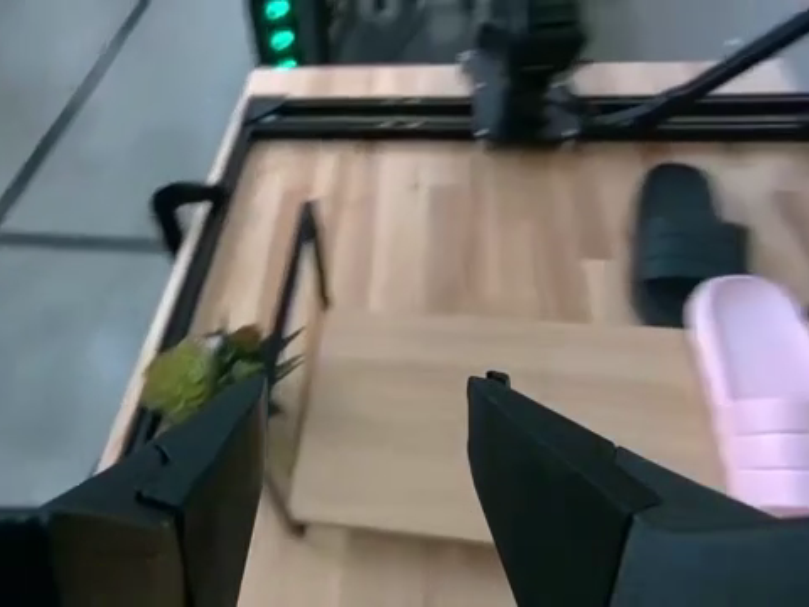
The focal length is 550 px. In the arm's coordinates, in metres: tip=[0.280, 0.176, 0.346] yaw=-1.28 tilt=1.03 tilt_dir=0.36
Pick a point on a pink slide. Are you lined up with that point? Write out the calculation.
Pink slide: at (784, 403)
Spot straight below the gripper: below the image
Gap right in the image: about 0.266 m
Gap up in the image: about 0.123 m
Image right, in the arm's axes = (cos(yaw), sin(yaw)) = (cos(-1.28), sin(-1.28)) = (0.287, -0.958)
Image up, in the arm's axes = (-sin(yaw), cos(yaw)) = (0.958, 0.287)
Move = gap right * image right + gap up * image up = 0.266 * (0.287, -0.958) + 0.123 * (0.958, 0.287) = (0.194, -0.220) m
Target = tip + move = (0.280, 0.176) + (0.194, -0.220) = (0.474, -0.044) m
Distance to move = sqrt(0.194^2 + (-0.220)^2) = 0.293 m
Lined up (within 0.02 m)? 0.293 >= 0.02, so no
